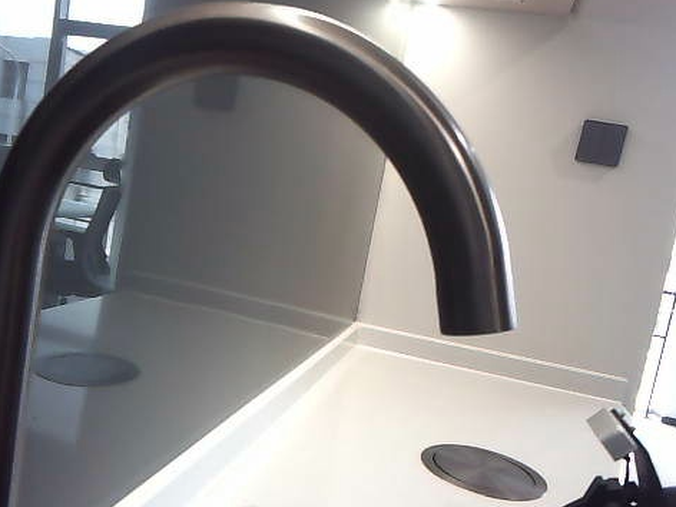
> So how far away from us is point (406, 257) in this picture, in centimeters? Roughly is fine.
140 cm
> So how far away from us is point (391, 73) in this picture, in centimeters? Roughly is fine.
20 cm
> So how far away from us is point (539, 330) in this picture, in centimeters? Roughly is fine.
134 cm
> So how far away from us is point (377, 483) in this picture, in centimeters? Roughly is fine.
78 cm
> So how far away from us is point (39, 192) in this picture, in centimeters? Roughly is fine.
25 cm
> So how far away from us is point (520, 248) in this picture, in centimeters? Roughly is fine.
134 cm
